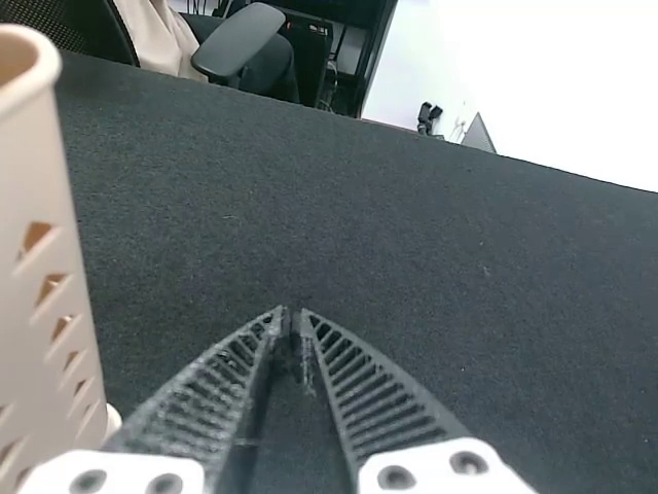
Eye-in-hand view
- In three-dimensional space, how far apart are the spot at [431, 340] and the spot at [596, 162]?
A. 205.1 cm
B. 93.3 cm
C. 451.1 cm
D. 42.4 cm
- B
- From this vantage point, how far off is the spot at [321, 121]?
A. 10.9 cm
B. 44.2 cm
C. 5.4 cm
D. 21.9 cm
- B
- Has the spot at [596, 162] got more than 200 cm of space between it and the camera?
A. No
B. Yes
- A
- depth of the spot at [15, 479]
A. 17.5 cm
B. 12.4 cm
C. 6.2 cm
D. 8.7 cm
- B
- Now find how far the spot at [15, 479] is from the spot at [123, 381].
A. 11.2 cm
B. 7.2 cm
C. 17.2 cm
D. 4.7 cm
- A
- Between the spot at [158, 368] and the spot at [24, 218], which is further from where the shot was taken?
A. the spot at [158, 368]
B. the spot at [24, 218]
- A
